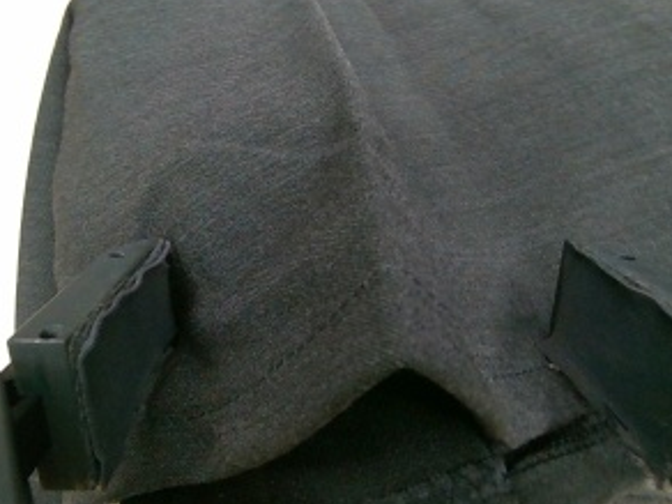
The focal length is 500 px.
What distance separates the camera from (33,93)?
194 millimetres

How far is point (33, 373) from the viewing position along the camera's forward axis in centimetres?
6.6

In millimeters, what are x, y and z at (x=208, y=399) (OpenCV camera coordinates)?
(-26, 30, 100)

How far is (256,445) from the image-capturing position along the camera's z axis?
0.305ft

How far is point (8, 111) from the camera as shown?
0.620ft

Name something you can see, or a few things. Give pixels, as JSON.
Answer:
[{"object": "cloth", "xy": [385, 176]}]

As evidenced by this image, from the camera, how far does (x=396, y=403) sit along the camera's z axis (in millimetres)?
105

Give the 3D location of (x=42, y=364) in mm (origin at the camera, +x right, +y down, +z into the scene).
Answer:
(-39, 15, 65)

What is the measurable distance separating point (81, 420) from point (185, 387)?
36 millimetres

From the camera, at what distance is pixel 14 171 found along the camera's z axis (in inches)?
7.03

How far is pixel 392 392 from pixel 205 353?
4.1cm

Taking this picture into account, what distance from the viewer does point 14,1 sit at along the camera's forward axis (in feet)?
0.695

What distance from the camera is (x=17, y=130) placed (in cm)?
18.6
